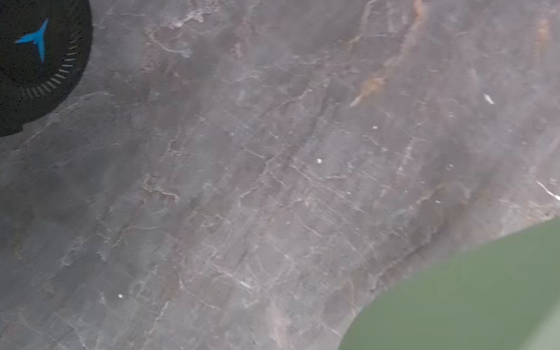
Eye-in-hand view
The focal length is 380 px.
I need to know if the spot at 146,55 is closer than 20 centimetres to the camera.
no
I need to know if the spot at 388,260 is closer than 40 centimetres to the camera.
yes
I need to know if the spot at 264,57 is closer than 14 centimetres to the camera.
no
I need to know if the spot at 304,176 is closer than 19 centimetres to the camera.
no
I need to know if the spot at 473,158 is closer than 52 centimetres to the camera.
yes
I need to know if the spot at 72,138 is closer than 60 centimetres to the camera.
yes
